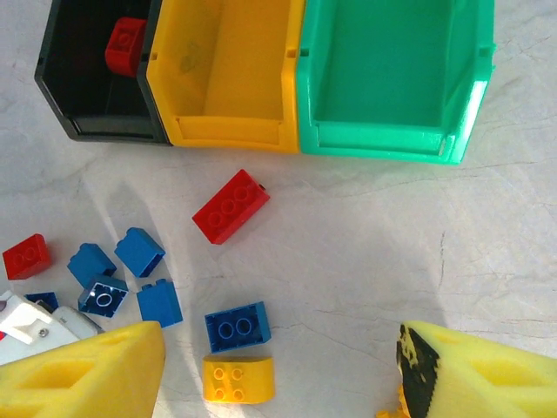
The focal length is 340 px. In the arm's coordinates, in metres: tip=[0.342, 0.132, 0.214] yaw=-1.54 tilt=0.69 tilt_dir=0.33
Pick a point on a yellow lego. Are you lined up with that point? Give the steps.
Yellow lego: pixel (232, 379)
Spot straight below the gripper: (336, 297)
Offset right in the picture ≈ -0.084 m
Offset up in the picture ≈ -0.064 m
Picture right, in the arm's axes = (cos(yaw), sin(yaw)) = (cos(-1.54), sin(-1.54)) = (0.031, -1.000)
Picture up, in the arm's axes = (-sin(yaw), cos(yaw)) = (1.000, 0.031)
Move = offset right · picture right + offset up · picture up = -0.084 · (0.031, -1.000) + (-0.064) · (1.000, 0.031) = (-0.067, 0.082) m
Goal = tip + move = (0.342, 0.132) + (-0.067, 0.082) = (0.275, 0.214) m
Distance to move = √((-0.067)² + 0.082²) = 0.106 m
Lined up (within 0.02 m)? 0.106 ≥ 0.02, so no
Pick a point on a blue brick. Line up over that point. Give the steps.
Blue brick: pixel (240, 326)
Spot straight below the gripper: (336, 297)
Offset right in the picture ≈ -0.078 m
Offset up in the picture ≈ -0.023 m
Picture right, in the arm's axes = (cos(yaw), sin(yaw)) = (cos(-1.54), sin(-1.54)) = (0.031, -1.000)
Picture up, in the arm's axes = (-sin(yaw), cos(yaw)) = (1.000, 0.031)
Move = offset right · picture right + offset up · picture up = -0.078 · (0.031, -1.000) + (-0.023) · (1.000, 0.031) = (-0.025, 0.077) m
Goal = tip + move = (0.342, 0.132) + (-0.025, 0.077) = (0.317, 0.209) m
Distance to move = √((-0.025)² + 0.077²) = 0.081 m
Lined up to begin with (within 0.02 m)? 0.081 ≥ 0.02, so no
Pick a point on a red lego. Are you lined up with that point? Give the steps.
Red lego: pixel (242, 195)
Spot straight below the gripper: (336, 297)
Offset right in the picture ≈ -0.075 m
Offset up in the picture ≈ 0.087 m
Picture right, in the arm's axes = (cos(yaw), sin(yaw)) = (cos(-1.54), sin(-1.54)) = (0.031, -1.000)
Picture up, in the arm's axes = (-sin(yaw), cos(yaw)) = (1.000, 0.031)
Move = offset right · picture right + offset up · picture up = -0.075 · (0.031, -1.000) + 0.087 · (1.000, 0.031) = (0.085, 0.078) m
Goal = tip + move = (0.342, 0.132) + (0.085, 0.078) = (0.427, 0.210) m
Distance to move = √(0.085² + 0.078²) = 0.115 m
Lined up (within 0.02 m)? 0.115 ≥ 0.02, so no
